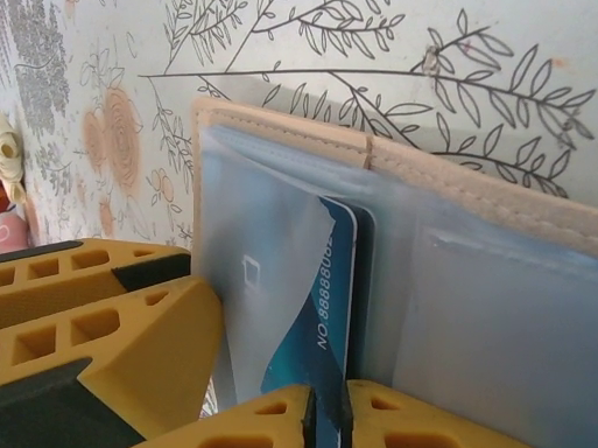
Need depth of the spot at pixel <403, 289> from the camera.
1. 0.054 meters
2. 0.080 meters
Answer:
2
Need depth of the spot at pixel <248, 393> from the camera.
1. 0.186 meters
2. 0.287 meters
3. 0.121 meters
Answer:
3
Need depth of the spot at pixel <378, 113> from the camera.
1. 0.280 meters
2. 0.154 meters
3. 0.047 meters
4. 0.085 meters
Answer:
4
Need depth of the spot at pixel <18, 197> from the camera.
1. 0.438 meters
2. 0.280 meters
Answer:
1
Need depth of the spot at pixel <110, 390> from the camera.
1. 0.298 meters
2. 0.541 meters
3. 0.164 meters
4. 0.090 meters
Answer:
4
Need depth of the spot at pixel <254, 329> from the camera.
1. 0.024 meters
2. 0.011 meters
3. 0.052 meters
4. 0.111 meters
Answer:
4
